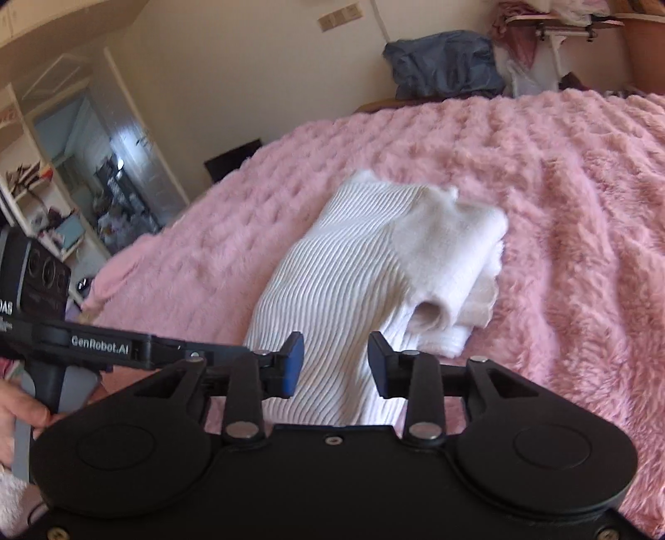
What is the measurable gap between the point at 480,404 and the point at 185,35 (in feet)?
8.26

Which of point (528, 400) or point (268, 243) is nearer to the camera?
point (528, 400)

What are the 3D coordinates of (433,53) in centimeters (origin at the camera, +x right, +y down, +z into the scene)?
(42.6, -91.4, 104.1)

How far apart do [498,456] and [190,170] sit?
9.543ft

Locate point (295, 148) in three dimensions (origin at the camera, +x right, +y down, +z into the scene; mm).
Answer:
(-92, -286, 702)

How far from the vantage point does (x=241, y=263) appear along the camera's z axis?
0.40 m

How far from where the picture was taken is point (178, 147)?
232.4 cm

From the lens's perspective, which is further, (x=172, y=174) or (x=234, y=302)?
(x=172, y=174)

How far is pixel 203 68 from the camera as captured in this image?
1724 millimetres

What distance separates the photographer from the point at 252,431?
55mm

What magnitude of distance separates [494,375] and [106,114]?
3581 millimetres

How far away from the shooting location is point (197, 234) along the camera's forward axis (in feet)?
1.79

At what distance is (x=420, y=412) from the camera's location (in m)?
0.06

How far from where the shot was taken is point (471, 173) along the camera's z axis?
1.130ft

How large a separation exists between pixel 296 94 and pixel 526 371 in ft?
6.26

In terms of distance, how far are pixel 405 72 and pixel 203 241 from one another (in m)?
1.17

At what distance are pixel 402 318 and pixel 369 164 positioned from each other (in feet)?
1.15

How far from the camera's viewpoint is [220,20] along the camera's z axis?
4.698 feet

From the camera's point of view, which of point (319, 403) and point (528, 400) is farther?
point (319, 403)

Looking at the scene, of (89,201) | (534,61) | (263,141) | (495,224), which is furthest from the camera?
(89,201)

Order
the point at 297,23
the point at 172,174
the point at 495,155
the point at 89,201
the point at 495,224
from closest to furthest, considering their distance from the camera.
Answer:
the point at 495,224 < the point at 495,155 < the point at 297,23 < the point at 172,174 < the point at 89,201

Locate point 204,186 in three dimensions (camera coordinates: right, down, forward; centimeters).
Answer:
(-115.2, -72.8, 253.2)

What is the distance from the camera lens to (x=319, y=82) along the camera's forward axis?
1.56 m
